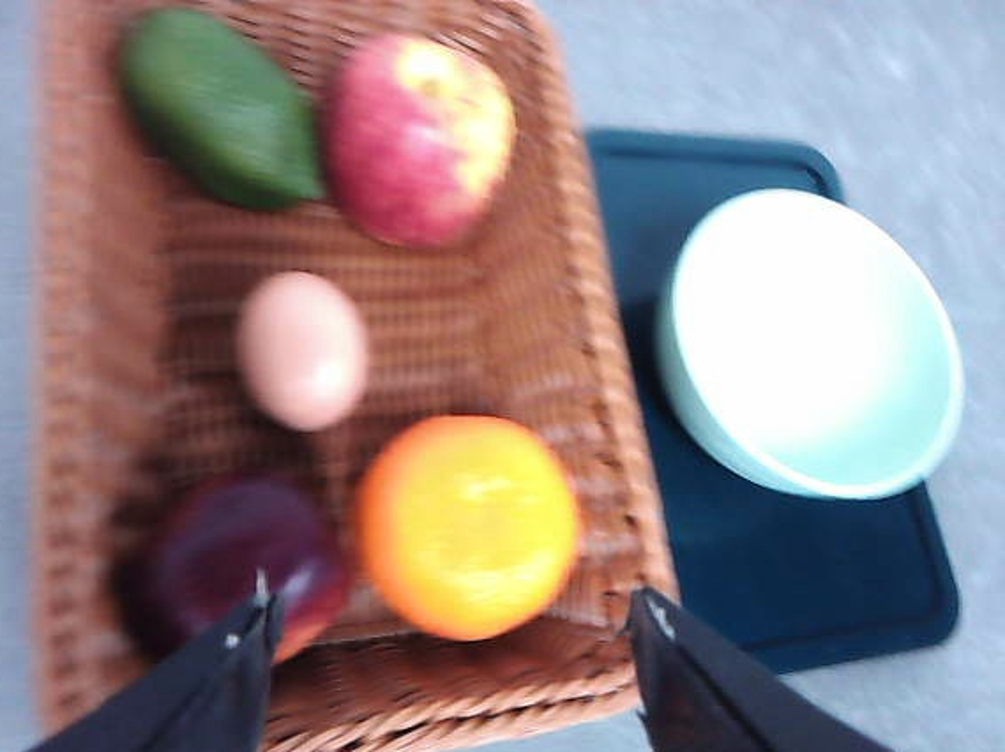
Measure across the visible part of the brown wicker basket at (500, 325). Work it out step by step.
Actual size ≈ 19.7 cm
Edges: (37, 394), (631, 394)
Apparent size = 631 − 37 = 594 px
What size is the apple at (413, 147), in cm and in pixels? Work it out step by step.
Actual size ≈ 7.5 cm
Edges: (390, 242), (439, 45)
Apparent size = √((439 − 390)² + (242 − 45)²) = 203 px
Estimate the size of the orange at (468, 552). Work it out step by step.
Actual size ≈ 7.5 cm
Edges: (468, 415), (468, 639)
Apparent size = 639 − 415 = 224 px
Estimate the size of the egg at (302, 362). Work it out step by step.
Actual size ≈ 5.8 cm
Edges: (302, 272), (302, 429)
Apparent size = 429 − 272 = 157 px
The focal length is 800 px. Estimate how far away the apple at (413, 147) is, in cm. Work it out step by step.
Distance from the camera = focal length × actual size ÷ apparent size = 800 × 7.5 ÷ 203 = 29.6 cm
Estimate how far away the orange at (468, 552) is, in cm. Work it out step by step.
Distance from the camera = focal length × actual size ÷ apparent size = 800 × 7.5 ÷ 224 = 26.8 cm
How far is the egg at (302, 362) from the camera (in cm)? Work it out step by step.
Distance from the camera = focal length × actual size ÷ apparent size = 800 × 5.8 ÷ 157 = 29.6 cm
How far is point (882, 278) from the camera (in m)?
0.375
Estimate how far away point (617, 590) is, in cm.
28.5
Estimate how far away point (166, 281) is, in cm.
31.4
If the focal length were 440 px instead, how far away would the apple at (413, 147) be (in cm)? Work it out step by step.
Distance from the camera = focal length × actual size ÷ apparent size = 440 × 7.5 ÷ 203 = 16.3 cm
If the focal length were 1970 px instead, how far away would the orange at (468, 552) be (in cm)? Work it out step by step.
Distance from the camera = focal length × actual size ÷ apparent size = 1970 × 7.5 ÷ 224 = 66.0 cm
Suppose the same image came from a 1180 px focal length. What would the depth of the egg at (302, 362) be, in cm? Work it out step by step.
Distance from the camera = focal length × actual size ÷ apparent size = 1180 × 5.8 ÷ 157 = 43.6 cm
